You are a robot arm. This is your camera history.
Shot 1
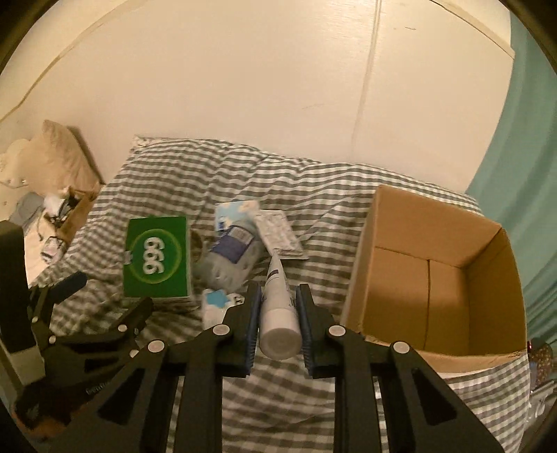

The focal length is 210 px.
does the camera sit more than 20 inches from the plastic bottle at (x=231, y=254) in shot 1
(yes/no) No.
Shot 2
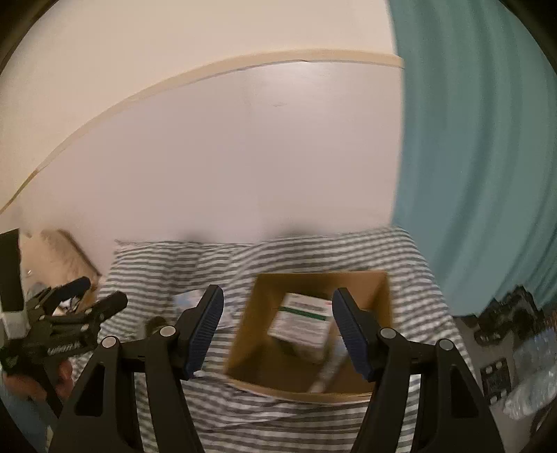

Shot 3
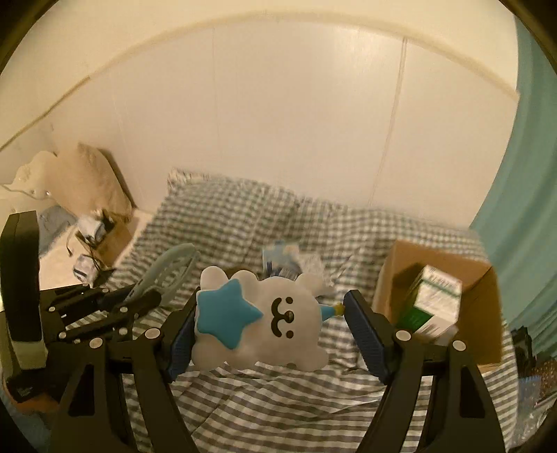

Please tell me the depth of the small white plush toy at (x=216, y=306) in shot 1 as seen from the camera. Approximately 8.3 inches.
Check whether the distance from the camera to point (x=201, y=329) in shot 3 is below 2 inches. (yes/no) No.
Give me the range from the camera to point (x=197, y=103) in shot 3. Approximately 16.6 inches.
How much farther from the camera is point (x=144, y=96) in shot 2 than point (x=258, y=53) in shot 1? 2.0 inches.
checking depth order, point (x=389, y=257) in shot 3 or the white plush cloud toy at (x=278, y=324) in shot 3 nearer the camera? The white plush cloud toy at (x=278, y=324) in shot 3.
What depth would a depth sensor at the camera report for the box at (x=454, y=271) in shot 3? Approximately 10.8 inches.
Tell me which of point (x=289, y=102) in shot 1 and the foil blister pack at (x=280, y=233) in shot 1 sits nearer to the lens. The foil blister pack at (x=280, y=233) in shot 1.
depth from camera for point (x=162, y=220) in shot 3 Approximately 17.4 inches.
